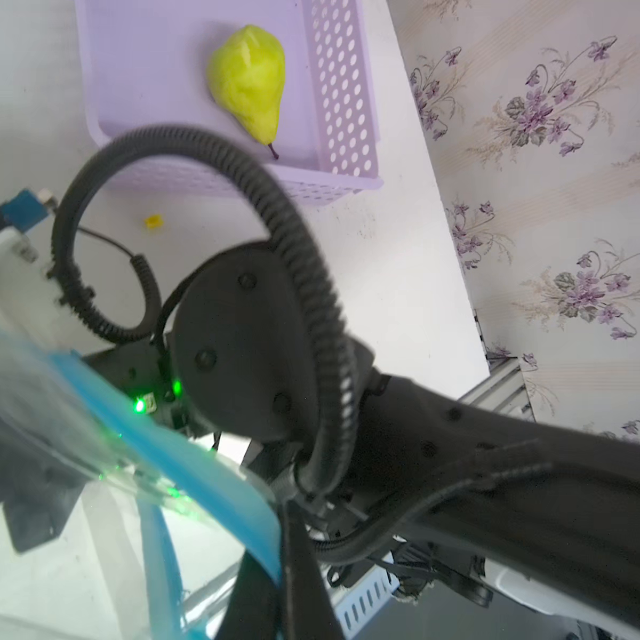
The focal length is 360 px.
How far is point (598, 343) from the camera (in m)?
0.49
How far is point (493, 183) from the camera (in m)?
0.54
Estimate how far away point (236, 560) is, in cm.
32.3
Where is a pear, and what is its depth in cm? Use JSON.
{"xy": [245, 72], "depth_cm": 30.4}
